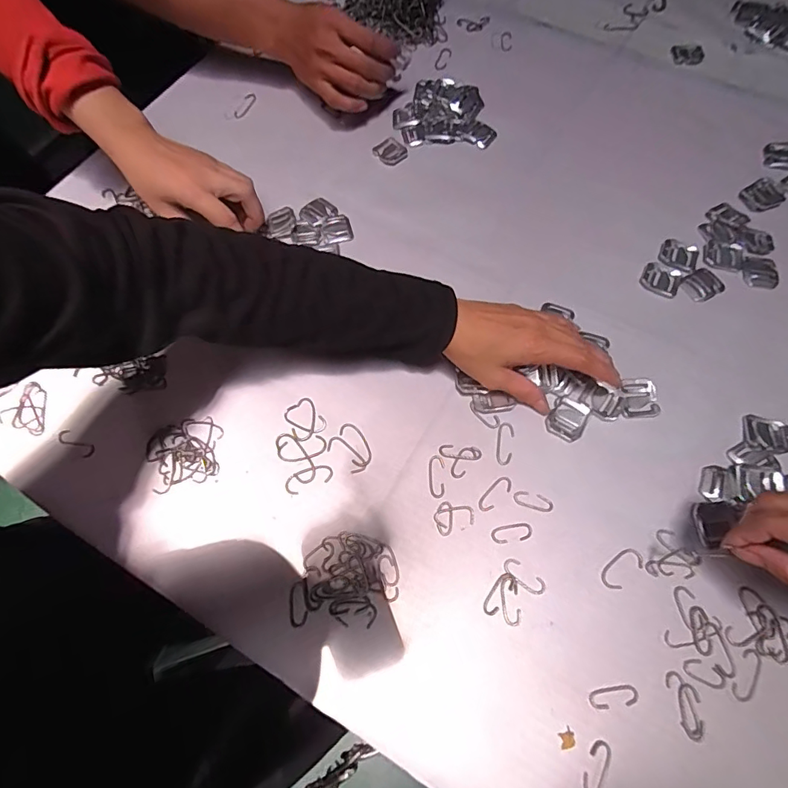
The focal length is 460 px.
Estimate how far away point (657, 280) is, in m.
0.442
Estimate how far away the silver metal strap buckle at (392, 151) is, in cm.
51.7
